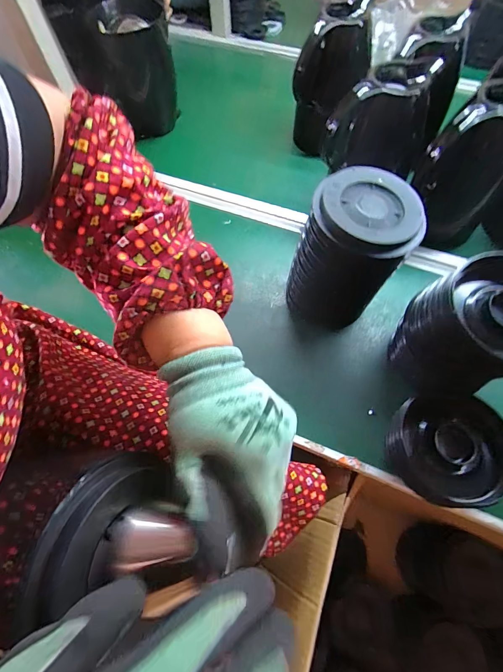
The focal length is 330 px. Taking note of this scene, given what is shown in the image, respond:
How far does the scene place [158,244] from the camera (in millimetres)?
231

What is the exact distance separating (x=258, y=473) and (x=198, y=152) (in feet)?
3.42

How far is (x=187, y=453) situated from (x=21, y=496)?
0.12 metres

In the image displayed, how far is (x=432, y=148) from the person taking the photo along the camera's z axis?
0.43m

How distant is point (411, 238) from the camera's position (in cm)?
33.0

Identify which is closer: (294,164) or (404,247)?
(404,247)

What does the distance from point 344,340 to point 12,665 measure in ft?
1.45

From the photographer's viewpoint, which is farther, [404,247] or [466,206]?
[466,206]

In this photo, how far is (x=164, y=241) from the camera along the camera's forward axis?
238mm

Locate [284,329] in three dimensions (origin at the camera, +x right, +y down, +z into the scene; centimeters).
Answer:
(5.1, -0.9, 49.9)

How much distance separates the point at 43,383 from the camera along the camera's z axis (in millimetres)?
314

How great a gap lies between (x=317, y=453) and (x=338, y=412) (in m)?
0.06

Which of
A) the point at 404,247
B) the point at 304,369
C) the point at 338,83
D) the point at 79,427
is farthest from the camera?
the point at 338,83

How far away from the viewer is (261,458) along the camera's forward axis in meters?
0.18

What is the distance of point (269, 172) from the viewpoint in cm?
66.3

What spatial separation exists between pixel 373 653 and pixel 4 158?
31.40 inches

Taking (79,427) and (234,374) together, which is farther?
(79,427)

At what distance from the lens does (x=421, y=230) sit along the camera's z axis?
34.2 centimetres

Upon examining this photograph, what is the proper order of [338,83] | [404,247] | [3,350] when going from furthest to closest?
[338,83]
[404,247]
[3,350]

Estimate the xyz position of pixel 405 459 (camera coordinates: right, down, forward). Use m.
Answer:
(0.180, 0.144, 0.380)

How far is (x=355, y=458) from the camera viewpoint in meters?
0.40

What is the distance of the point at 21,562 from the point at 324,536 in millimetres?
331

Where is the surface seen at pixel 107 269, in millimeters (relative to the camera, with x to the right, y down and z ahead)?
(-101, -46, 228)
